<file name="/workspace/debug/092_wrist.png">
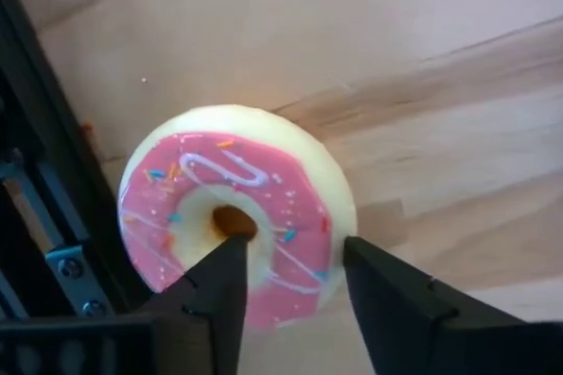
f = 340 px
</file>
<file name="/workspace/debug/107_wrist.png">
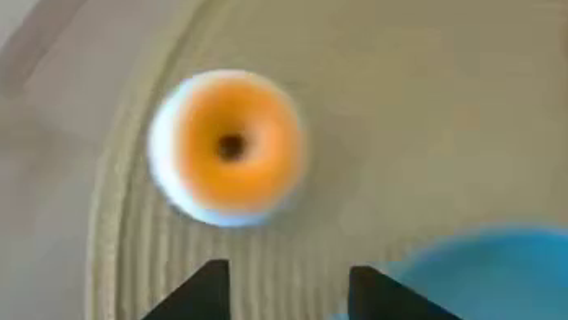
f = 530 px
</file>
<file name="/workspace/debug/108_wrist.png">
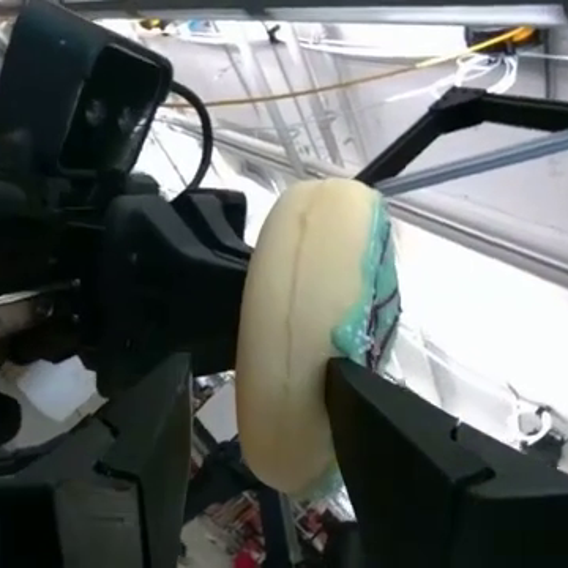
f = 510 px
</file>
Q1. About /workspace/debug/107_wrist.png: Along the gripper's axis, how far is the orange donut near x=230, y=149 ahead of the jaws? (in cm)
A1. 6.2 cm

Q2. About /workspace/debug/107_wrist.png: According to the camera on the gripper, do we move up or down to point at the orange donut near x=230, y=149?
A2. up

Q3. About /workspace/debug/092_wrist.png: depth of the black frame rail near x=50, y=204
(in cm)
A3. 12.7 cm

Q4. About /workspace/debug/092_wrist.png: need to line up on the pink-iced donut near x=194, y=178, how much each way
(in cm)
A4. left by 3.3 cm, up by 2.4 cm

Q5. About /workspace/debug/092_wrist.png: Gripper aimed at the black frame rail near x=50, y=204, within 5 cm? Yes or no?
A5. no

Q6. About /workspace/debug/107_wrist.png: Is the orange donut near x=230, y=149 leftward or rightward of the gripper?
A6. left

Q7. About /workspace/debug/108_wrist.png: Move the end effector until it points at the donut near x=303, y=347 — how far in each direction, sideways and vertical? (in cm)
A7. right by 0.7 cm, up by 0.7 cm

